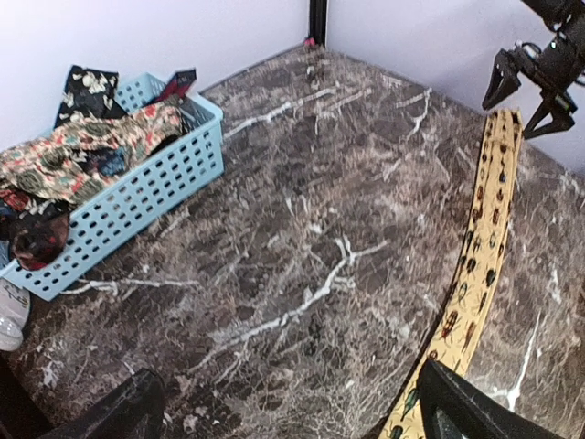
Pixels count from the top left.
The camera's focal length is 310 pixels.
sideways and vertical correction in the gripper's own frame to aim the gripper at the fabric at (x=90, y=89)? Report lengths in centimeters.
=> The gripper should go 25.7 centimeters left and 10.9 centimeters up.
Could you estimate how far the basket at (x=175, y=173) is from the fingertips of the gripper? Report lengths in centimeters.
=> Close to 27.5 centimeters.
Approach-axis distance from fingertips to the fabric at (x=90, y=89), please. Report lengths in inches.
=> Approximately 12.0 inches.
